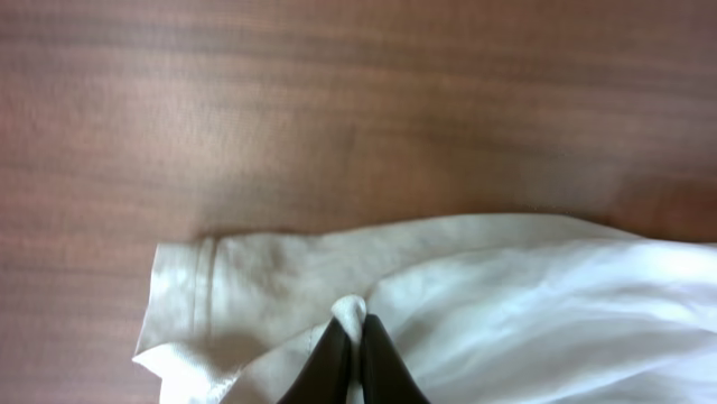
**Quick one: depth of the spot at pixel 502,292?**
19.4 cm from the camera.

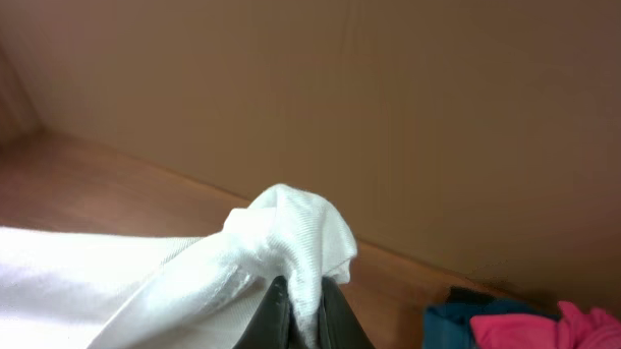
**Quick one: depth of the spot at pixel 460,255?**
60.1 cm from the camera.

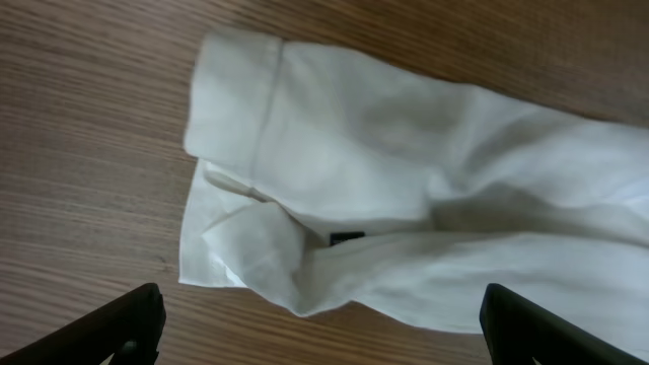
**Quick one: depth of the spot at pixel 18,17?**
13.2 cm from the camera.

